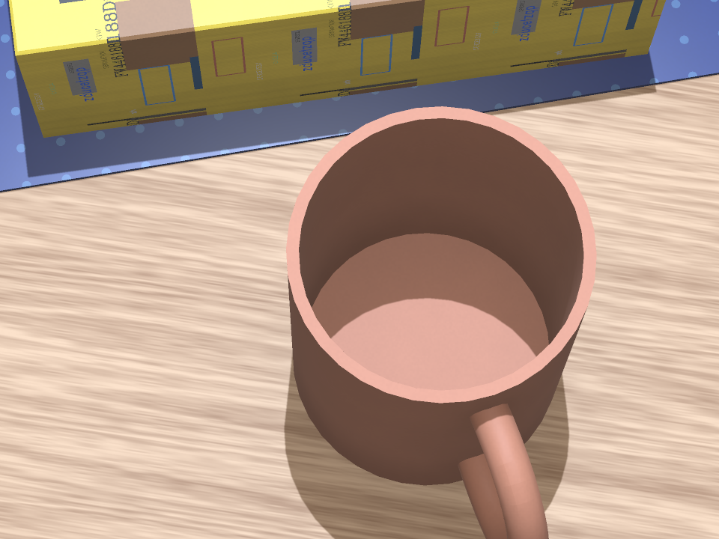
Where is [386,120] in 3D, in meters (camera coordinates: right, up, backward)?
(0.006, 0.036, -0.558)

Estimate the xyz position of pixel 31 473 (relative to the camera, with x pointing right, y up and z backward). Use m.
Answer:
(-0.088, -0.055, -0.628)

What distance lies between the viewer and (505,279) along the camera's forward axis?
64.1 cm

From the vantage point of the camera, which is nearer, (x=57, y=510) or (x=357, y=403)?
(x=357, y=403)

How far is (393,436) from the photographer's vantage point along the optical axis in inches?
22.76

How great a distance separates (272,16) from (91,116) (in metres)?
0.072

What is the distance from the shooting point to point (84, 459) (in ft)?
2.065

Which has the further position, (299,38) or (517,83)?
(517,83)

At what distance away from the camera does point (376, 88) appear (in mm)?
656

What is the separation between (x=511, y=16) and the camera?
0.620 m

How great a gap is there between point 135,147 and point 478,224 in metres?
0.101

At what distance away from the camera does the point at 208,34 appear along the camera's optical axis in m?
0.601

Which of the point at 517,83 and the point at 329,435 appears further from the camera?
the point at 517,83

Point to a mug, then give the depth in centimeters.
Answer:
(440, 302), 63.9 centimeters

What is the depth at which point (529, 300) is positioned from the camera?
63.9 centimetres

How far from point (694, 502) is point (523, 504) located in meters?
0.096

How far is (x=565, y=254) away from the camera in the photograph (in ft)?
1.901

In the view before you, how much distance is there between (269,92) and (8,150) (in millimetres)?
75
